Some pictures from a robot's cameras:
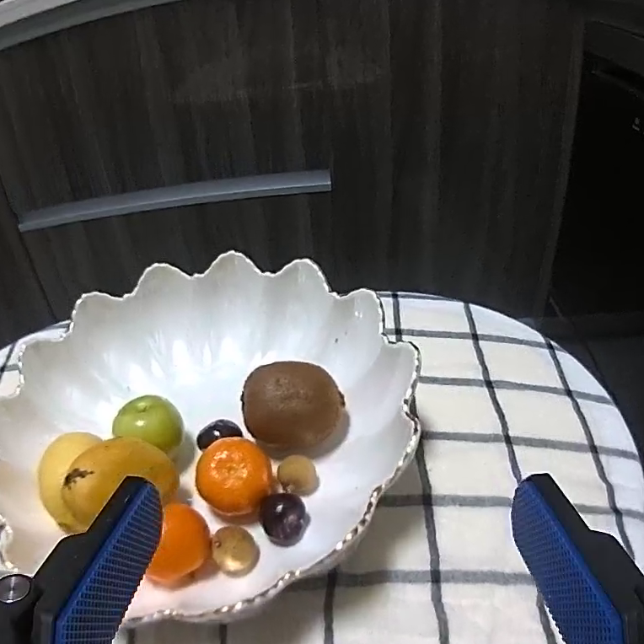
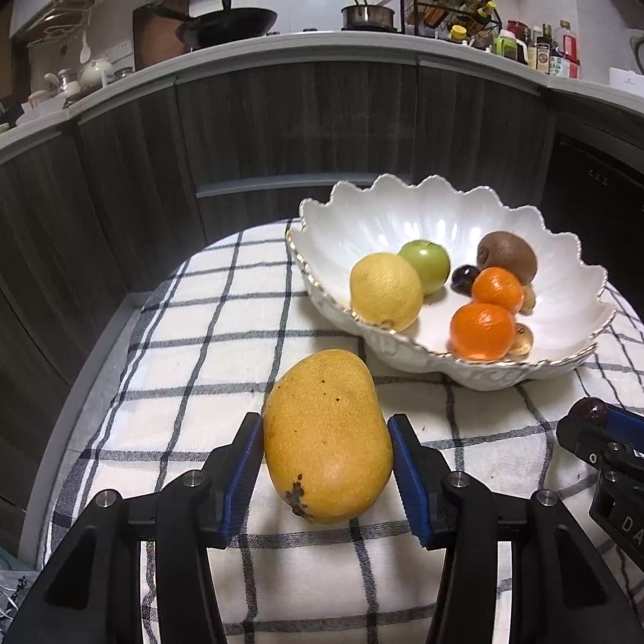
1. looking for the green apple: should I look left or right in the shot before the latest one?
left
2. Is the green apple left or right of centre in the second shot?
right
